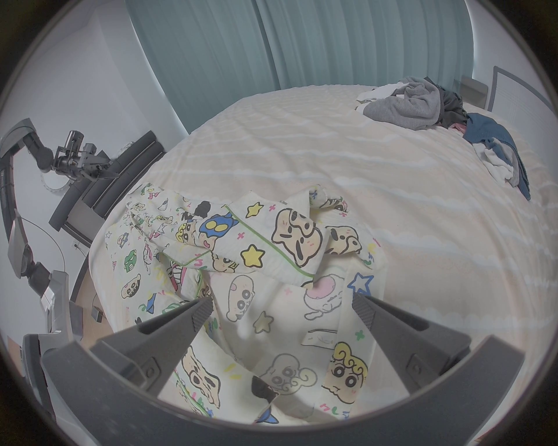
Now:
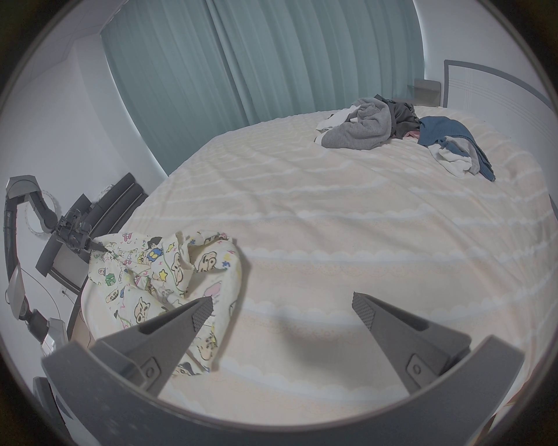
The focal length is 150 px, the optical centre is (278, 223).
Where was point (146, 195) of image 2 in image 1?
[165, 152]
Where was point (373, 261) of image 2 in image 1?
[416, 246]
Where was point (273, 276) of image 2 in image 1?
hidden
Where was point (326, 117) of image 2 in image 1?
[367, 90]
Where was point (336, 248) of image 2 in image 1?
[377, 223]
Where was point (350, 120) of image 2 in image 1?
[396, 95]
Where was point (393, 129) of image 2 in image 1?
[441, 116]
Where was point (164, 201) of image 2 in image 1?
[184, 155]
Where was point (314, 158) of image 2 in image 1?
[354, 126]
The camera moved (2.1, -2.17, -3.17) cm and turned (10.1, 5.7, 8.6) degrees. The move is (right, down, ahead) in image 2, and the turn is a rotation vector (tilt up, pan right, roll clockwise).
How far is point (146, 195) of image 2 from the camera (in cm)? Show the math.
In image 1: (165, 152)
Lens distortion: too large to triangulate
Depth by eye ≈ 164.7 cm
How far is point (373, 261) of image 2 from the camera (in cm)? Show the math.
In image 1: (416, 246)
Lens distortion: too large to triangulate
Depth by eye ≈ 16.7 cm
